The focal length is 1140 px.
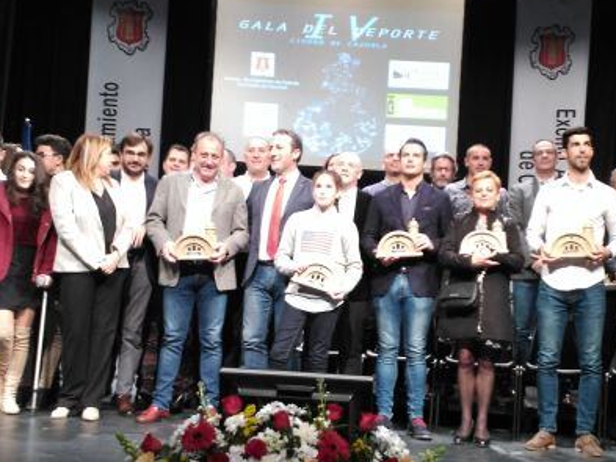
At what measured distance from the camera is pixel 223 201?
6679 mm

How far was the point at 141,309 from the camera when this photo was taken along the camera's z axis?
22.2 ft

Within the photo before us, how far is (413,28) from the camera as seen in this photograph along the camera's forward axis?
31.9 feet

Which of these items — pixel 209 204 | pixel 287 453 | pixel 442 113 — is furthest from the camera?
pixel 442 113

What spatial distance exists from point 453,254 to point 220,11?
14.0 feet

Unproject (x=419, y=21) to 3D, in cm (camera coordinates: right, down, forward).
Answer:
(94, -178, 970)

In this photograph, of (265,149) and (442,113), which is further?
(442,113)

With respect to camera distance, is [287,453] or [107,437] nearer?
[287,453]

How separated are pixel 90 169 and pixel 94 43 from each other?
4.72 m

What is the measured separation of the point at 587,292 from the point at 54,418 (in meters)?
2.99

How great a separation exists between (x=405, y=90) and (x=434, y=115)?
13.1 inches

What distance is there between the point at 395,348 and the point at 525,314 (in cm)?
79

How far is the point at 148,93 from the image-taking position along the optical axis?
1101 cm

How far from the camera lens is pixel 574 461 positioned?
5.67 m

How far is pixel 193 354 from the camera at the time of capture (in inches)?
286

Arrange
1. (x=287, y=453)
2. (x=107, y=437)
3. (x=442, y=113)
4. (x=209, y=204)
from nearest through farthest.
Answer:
(x=287, y=453), (x=107, y=437), (x=209, y=204), (x=442, y=113)

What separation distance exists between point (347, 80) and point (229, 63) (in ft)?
3.32

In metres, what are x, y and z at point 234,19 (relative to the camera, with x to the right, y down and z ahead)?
(-0.62, -1.79, 9.75)

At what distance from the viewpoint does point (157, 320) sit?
23.1ft

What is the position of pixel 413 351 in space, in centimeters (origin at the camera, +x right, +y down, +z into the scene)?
(59, 68, 635)

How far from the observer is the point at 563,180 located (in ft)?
21.1

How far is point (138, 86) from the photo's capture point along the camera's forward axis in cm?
1100

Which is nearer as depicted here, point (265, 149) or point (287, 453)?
point (287, 453)
